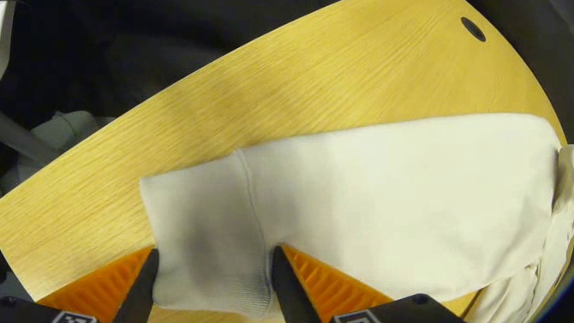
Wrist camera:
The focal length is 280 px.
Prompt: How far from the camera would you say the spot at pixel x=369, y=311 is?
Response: About 0.080 metres

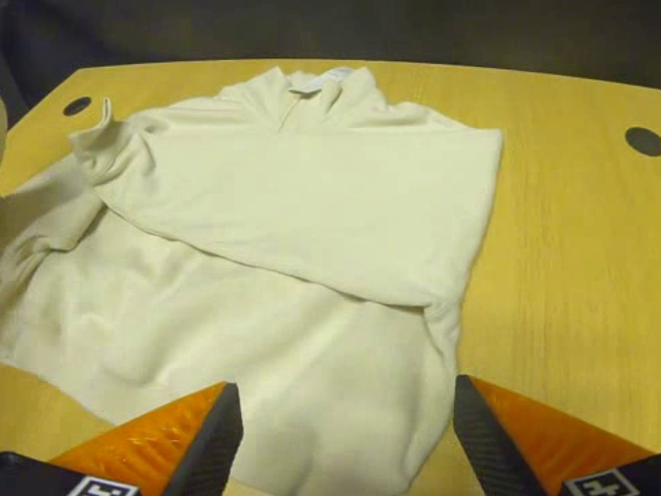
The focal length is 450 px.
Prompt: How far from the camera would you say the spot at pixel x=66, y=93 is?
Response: About 0.664 metres

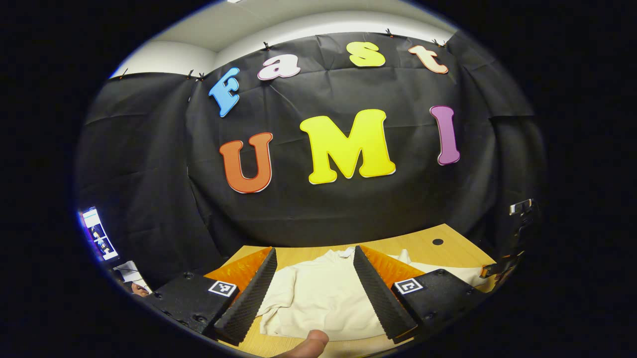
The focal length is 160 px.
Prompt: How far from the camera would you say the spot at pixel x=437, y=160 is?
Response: About 0.523 metres

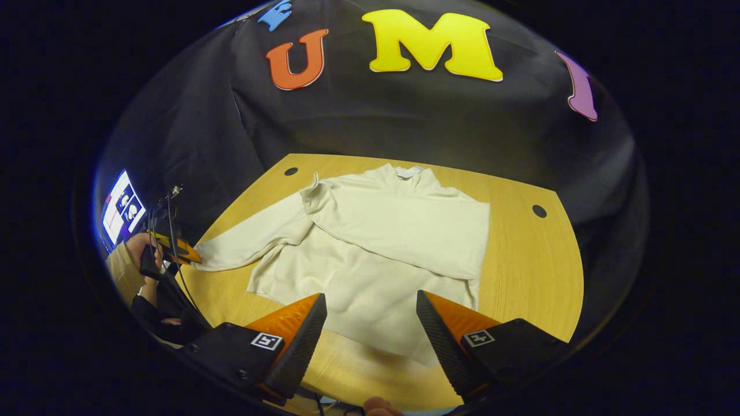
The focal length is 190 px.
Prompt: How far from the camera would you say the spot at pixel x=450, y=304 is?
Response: About 0.114 metres

